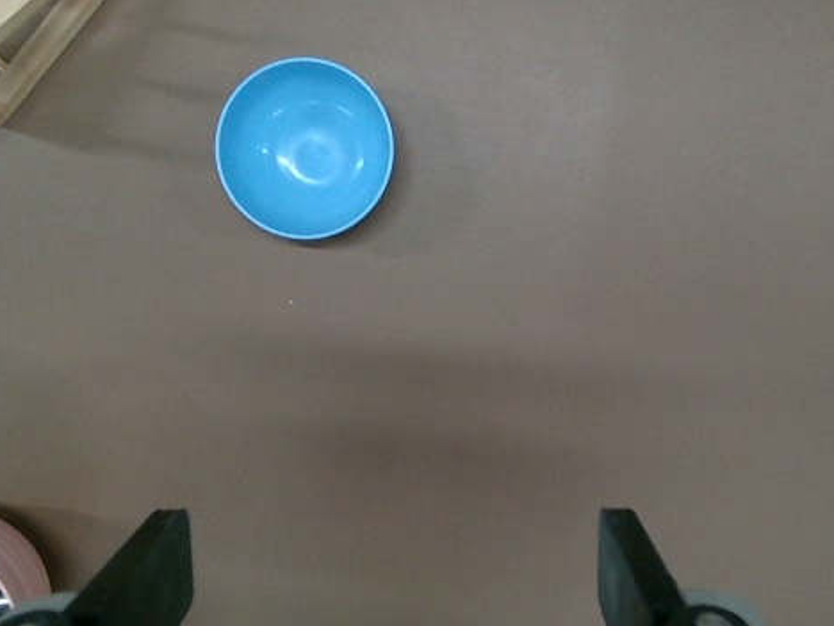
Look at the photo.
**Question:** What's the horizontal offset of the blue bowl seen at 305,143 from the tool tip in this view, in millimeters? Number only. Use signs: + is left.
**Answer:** 99

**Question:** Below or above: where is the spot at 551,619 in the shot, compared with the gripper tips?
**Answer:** below

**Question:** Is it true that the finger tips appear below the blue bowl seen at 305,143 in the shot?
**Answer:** yes

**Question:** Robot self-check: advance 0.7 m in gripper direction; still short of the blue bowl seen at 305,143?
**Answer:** no

